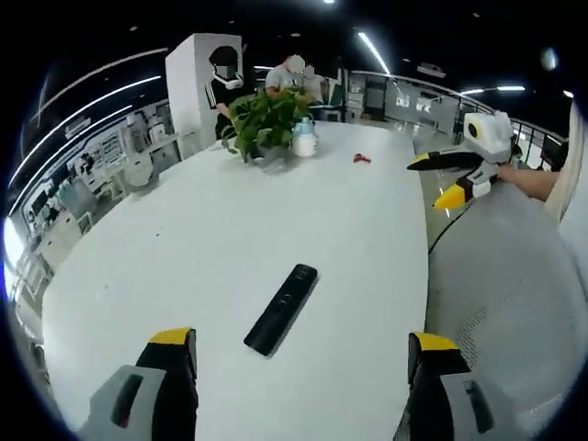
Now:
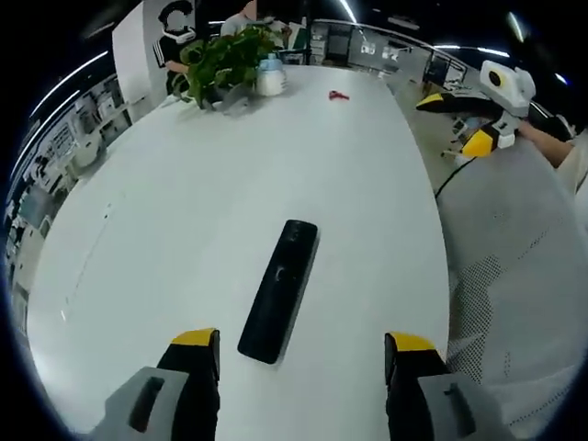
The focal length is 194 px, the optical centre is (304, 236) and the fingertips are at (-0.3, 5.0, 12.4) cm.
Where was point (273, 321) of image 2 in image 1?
[273, 326]
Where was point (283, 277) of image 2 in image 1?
[287, 301]
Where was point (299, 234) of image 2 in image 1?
[304, 274]
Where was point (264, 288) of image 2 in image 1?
[272, 306]
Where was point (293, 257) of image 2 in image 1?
[297, 289]
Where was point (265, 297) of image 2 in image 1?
[272, 312]
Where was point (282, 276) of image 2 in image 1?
[287, 299]
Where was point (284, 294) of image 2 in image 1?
[285, 311]
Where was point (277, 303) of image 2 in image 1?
[279, 316]
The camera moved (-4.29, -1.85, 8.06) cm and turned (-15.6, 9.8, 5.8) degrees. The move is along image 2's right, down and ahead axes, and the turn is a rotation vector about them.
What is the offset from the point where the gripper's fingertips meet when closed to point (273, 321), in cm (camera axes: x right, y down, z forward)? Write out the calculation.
Match in image 1: (273, 326)
Lens distortion: too large to triangulate
Depth ≈ 15.9 cm
Right of the camera ≈ -2.8 cm
Down from the camera ≈ 7.4 cm
Offset = (right, down, depth) - fingertips = (-2.8, 7.4, 15.9) - (-0.3, 5.0, 12.4) = (-2.5, 2.4, 3.5) cm
Between the fingers? no
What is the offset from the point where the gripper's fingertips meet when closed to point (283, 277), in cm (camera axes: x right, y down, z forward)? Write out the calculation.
Match in image 1: (287, 301)
Lens distortion: too large to triangulate
Depth ≈ 18.1 cm
Right of the camera = (x - centre x) * depth / focal length = (283 - 304) * 18.1 / 194 = -2.0 cm
Down from the camera = (y - centre y) * depth / focal length = (277 - 236) * 18.1 / 194 = 3.8 cm
Offset = (right, down, depth) - fingertips = (-2.0, 3.8, 18.1) - (-0.3, 5.0, 12.4) = (-1.7, -1.2, 5.7) cm
Between the fingers? no
